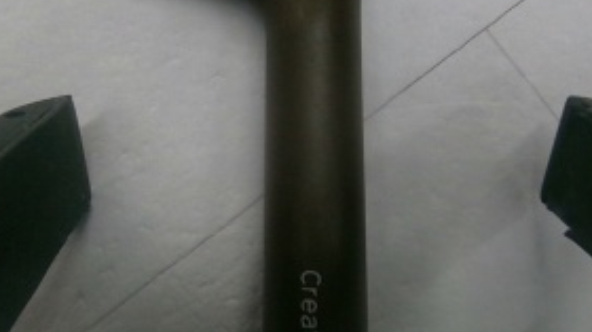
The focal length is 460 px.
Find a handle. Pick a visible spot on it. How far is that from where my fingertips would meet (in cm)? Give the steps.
Where the fingertips would meet: pixel (305, 134), depth ≈ 10.8 cm
Handle: pixel (313, 244), depth ≈ 7.0 cm
Forward = object depth - fingertip depth = 7.0 - 10.8 = -3.8 cm
Right of the fingertips ≈ 0.0 cm
Down from the fingertips ≈ 1.8 cm
Straight-line distance = sqrt(forward^2 + right^2 + down^2) = sqrt((-3.8)^2 + 0.0^2 + 1.8^2) = 4.2 cm
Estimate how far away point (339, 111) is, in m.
0.08
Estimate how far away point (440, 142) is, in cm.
9.9
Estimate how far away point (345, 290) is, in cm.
7.0
